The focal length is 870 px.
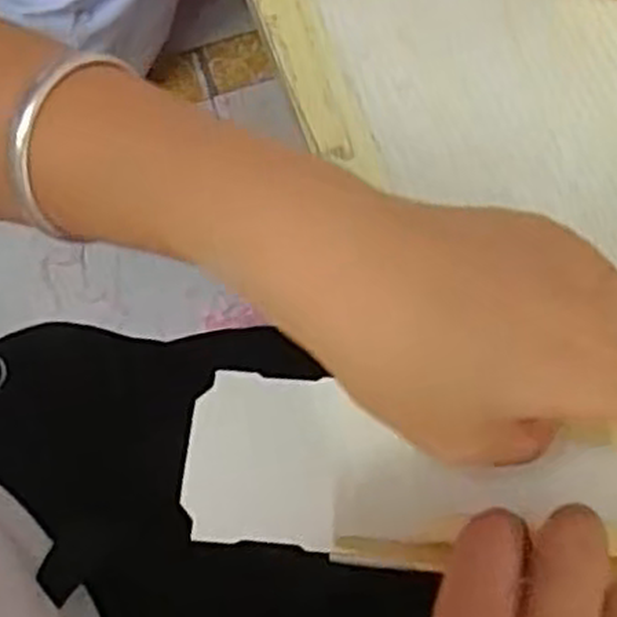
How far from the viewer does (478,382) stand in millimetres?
218

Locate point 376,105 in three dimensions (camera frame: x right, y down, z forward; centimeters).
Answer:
(2.5, -7.4, 31.2)

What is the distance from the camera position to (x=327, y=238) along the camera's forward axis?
0.223 meters

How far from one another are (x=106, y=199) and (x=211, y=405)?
2.96 inches

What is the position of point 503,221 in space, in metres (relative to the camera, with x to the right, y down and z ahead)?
(0.055, -0.025, 0.241)

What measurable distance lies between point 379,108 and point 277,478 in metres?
0.134

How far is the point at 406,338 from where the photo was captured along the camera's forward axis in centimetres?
21.6

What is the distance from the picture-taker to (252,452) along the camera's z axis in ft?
0.926

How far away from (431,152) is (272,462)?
120 millimetres

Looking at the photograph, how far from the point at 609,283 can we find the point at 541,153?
0.088 metres

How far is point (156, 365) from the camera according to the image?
1.748ft

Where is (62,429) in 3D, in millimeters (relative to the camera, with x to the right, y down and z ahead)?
(-138, 67, 517)

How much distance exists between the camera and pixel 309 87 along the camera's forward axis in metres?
0.317

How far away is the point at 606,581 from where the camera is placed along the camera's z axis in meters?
0.217

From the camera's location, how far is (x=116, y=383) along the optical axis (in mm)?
528

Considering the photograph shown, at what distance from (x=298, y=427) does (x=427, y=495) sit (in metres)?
0.046

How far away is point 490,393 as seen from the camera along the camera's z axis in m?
0.219

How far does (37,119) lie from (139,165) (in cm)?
3.0
